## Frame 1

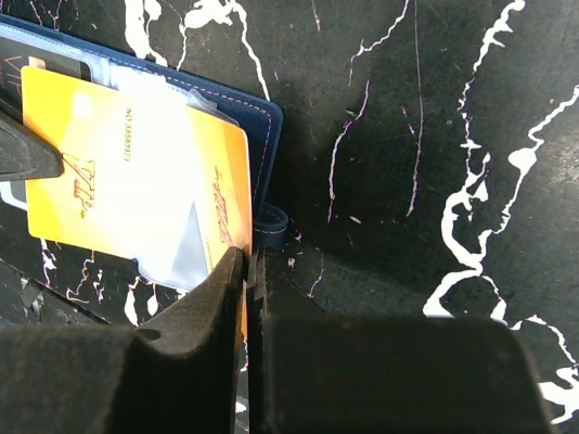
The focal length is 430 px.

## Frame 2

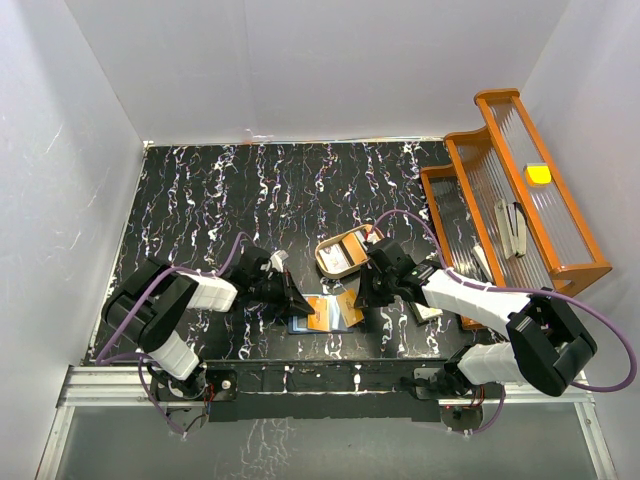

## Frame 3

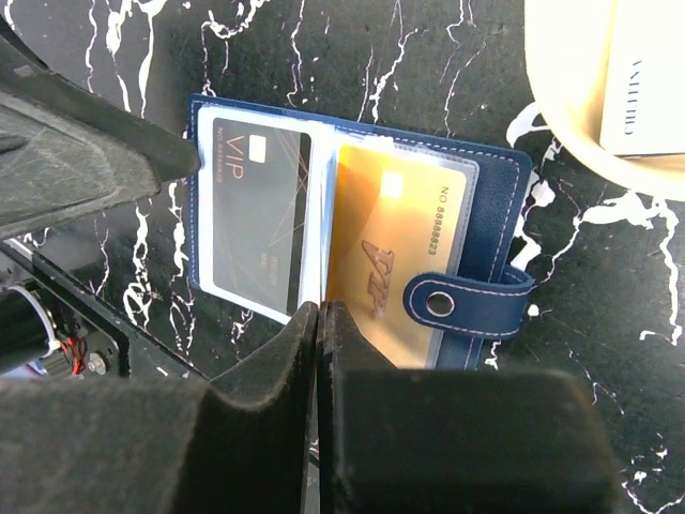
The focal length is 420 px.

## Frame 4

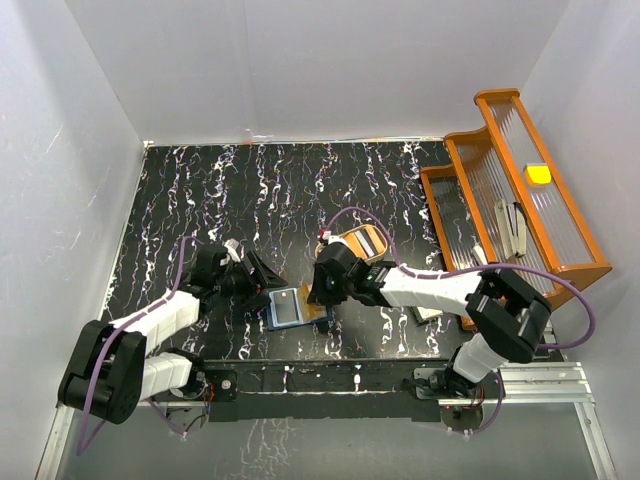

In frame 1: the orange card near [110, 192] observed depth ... 19.0cm
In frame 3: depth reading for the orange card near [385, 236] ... 16.4cm
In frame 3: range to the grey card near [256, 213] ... 19.4cm
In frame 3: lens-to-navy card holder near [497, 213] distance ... 14.8cm
